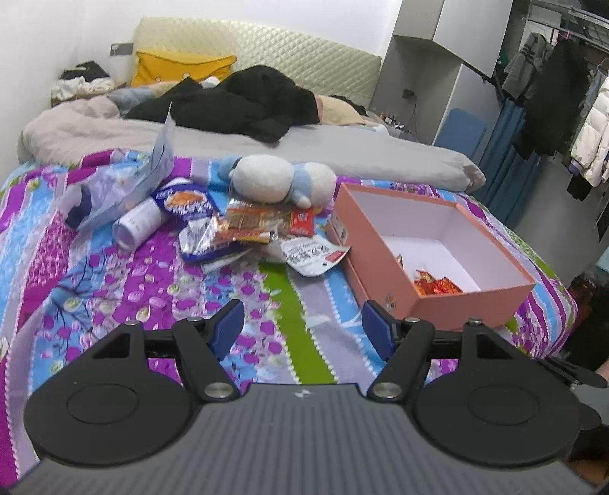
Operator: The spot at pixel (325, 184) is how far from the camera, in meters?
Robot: The depth is 0.613 m.
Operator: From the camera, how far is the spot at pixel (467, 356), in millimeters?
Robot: Estimated at 69 mm.
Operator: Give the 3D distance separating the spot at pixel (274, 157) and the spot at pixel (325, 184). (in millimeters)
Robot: Best guess: 125 mm.
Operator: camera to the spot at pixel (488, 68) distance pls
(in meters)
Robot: Its depth is about 1.650 m.
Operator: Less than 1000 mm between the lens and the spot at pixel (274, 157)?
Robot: Yes
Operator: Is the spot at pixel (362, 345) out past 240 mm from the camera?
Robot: Yes
